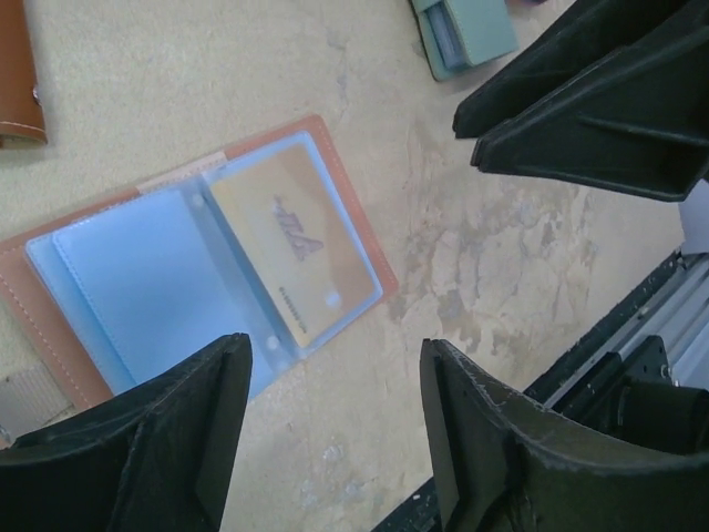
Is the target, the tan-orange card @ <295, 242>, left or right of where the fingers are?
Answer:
left
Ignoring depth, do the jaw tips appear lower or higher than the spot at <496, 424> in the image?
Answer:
higher
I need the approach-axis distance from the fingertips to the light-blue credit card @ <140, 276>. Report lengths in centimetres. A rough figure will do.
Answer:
4 centimetres
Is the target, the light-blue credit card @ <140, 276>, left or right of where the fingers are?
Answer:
left
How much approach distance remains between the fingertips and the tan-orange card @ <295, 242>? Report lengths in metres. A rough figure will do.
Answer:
0.08 metres
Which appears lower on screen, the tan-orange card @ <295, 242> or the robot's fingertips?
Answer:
the robot's fingertips
